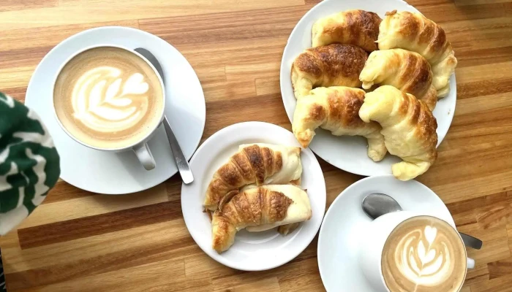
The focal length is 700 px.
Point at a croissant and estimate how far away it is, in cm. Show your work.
Location: (257, 211)
Endpoints: (211, 226), (307, 196)
Span in the image = √((307 - 211)² + (226 - 196)²) = 101 px
Real span ≈ 9.0 cm
Distance = focal length · real span / span in the image = 700 · 9.0 / 101 = 62.4 cm
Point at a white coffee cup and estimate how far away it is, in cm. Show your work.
Location: (137, 144)
Endpoints: (81, 50), (154, 166)
Span in the image = √((154 - 81)² + (166 - 50)²) = 137 px
Real span ≈ 11.4 cm
Distance = focal length · real span / span in the image = 700 · 11.4 / 137 = 58.2 cm
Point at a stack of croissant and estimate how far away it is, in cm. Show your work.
Location: (383, 79)
Endpoints: (311, 44), (436, 123)
Span in the image = √((436 - 311)² + (123 - 44)²) = 148 px
Real span ≈ 13.9 cm
Distance = focal length · real span / span in the image = 700 · 13.9 / 148 = 65.7 cm
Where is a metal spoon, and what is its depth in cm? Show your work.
Location: (168, 129)
Endpoints: (145, 49), (187, 183)
Span in the image = √((187 - 145)² + (183 - 49)²) = 140 px
Real span ≈ 12.6 cm
Distance = focal length · real span / span in the image = 700 · 12.6 / 140 = 63.0 cm
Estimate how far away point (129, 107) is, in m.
0.58
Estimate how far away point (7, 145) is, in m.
0.48
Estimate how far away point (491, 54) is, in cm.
73.4
